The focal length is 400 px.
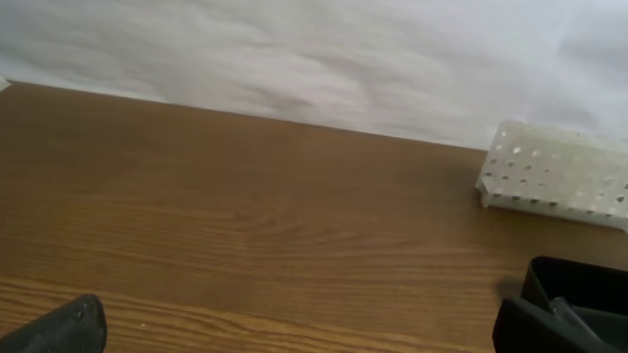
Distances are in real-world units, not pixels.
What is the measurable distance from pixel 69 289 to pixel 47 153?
0.236 meters

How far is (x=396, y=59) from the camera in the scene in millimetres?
585

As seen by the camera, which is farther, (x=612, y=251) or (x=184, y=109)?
(x=184, y=109)

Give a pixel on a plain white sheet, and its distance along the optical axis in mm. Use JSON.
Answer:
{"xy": [280, 25], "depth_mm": 569}

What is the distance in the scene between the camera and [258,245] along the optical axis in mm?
378

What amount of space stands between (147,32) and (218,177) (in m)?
0.279

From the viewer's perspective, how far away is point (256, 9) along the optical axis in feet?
1.835

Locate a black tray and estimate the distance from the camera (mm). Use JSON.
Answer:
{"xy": [626, 278], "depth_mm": 348}

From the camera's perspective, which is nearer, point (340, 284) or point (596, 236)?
point (340, 284)

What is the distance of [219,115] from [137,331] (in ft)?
1.324

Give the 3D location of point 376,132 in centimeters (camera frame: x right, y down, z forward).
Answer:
(9.9, -7.0, 64.4)

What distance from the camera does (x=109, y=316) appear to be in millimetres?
286

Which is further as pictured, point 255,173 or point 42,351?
point 255,173

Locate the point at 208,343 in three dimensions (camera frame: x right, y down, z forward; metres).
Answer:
(-0.075, 0.118, 0.280)

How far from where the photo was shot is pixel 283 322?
1.003 ft

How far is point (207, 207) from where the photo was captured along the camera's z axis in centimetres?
41.5

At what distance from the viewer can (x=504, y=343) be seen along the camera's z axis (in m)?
0.092

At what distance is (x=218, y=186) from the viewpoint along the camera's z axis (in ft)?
1.486

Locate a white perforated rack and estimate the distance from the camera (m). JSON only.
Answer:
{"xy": [570, 173], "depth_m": 0.458}

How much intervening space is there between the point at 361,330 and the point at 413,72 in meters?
0.406
